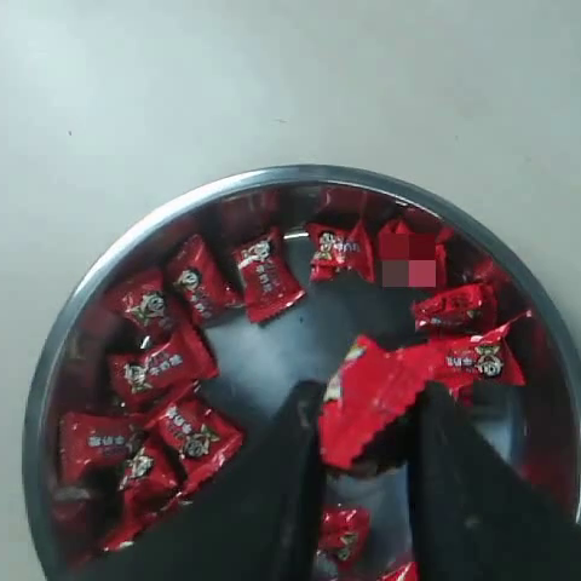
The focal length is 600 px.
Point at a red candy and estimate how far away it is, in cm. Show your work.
Location: (272, 289)
Endpoints: (250, 242), (279, 311)
Size in the image = √((279 − 250)² + (311 − 242)²) = 75 px
Actual size ≈ 3.5 cm
Distance = focal length × actual size ÷ size in the image = 600 × 3.5 ÷ 75 = 28.0 cm
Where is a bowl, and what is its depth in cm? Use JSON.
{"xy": [541, 430], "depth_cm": 25.5}
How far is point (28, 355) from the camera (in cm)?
29.4
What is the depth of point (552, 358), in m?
0.241
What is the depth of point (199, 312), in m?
0.271
